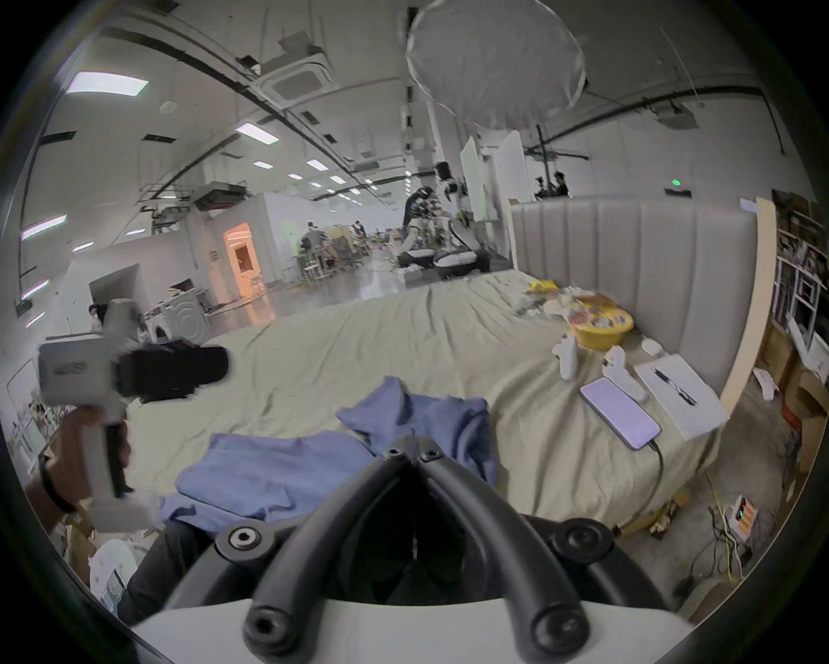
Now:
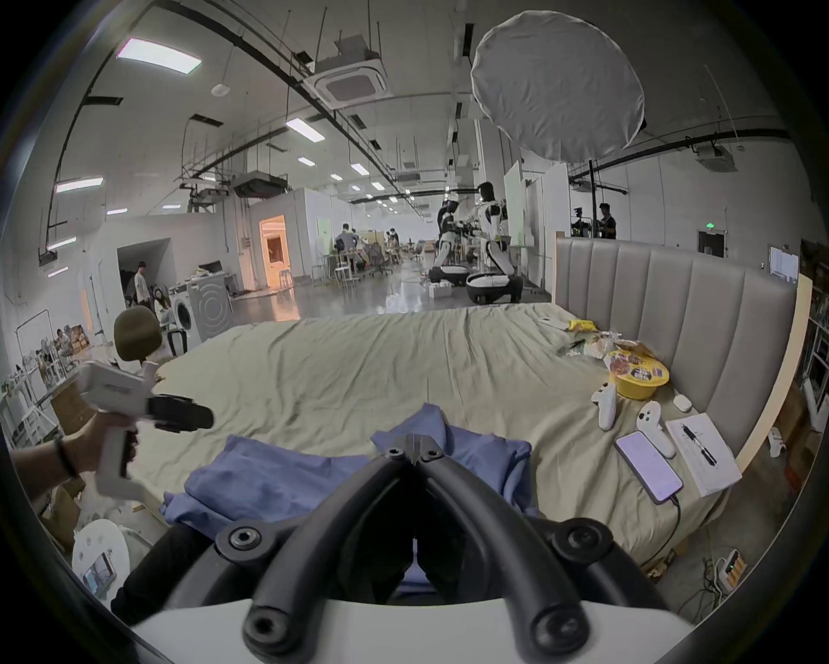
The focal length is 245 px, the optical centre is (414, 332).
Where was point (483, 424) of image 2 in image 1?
[443, 389]
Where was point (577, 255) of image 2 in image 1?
[530, 218]
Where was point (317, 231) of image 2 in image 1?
[282, 233]
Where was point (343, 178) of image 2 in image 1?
[302, 177]
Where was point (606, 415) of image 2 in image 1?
[568, 366]
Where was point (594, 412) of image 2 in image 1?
[555, 364]
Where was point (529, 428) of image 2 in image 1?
[488, 387]
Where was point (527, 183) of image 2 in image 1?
[485, 158]
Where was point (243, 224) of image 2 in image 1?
[208, 238]
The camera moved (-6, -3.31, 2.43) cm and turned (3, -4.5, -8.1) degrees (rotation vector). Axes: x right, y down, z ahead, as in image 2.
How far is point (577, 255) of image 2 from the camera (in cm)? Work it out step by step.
Same point in image 1: (530, 218)
Lens distortion: too large to triangulate
Depth ≈ 86.1 cm
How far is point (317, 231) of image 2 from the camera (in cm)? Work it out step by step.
Same point in image 1: (282, 233)
Lens distortion: too large to triangulate
Depth ≈ 679.9 cm
